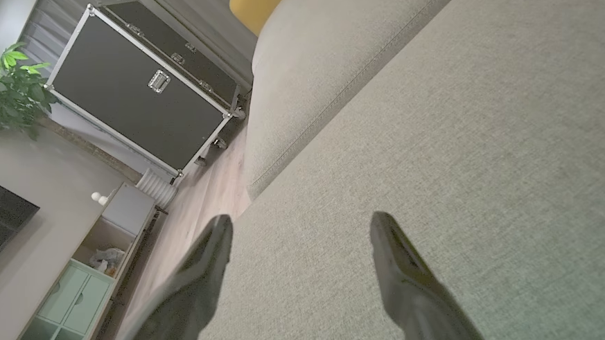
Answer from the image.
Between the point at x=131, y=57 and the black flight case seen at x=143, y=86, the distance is 0.7ft.
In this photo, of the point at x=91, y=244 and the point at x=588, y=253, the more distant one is the point at x=91, y=244.
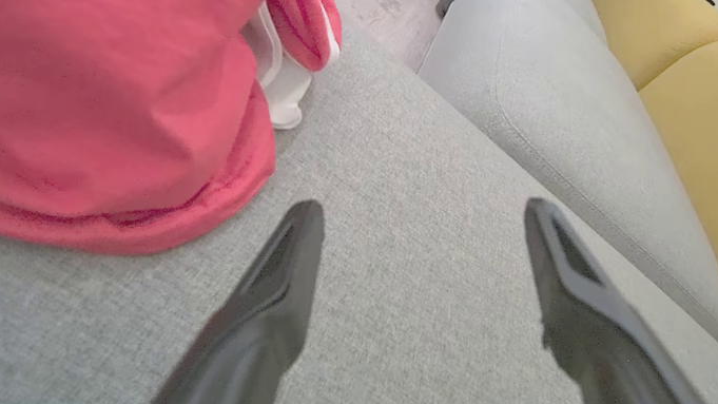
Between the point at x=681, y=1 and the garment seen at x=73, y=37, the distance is 6.9ft.
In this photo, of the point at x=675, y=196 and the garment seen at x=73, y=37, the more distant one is the point at x=675, y=196.
